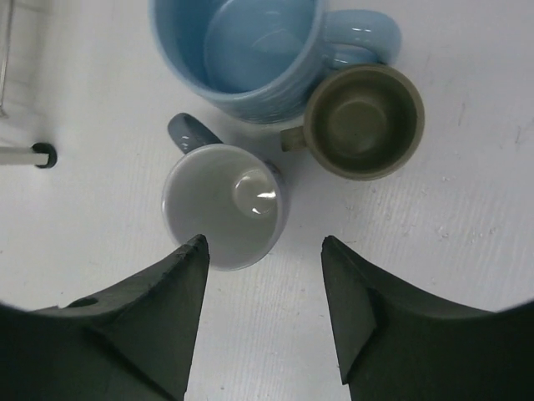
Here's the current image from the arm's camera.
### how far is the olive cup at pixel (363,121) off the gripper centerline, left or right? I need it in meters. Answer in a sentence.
The horizontal offset in the image from the tool tip to the olive cup at pixel (363,121) is 0.068 meters to the right.

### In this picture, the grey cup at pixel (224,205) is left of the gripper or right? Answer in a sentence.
Relative to my fingers, the grey cup at pixel (224,205) is on my left.

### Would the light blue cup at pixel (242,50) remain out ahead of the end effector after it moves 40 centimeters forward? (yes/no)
No

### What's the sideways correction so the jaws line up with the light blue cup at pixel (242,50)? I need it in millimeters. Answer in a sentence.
The TCP must translate sideways to align with the light blue cup at pixel (242,50), by 18 millimeters to the left.

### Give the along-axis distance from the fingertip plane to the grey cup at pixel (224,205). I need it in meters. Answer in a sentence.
Only counting the approach direction, the grey cup at pixel (224,205) is forward of the fingertip plane by 0.075 meters.

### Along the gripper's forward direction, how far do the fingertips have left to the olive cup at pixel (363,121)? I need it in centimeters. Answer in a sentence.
The olive cup at pixel (363,121) lies ahead of the gripper tips, along the gripper axis, by 10.7 centimeters.

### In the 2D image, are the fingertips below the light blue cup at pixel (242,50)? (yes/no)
Yes.

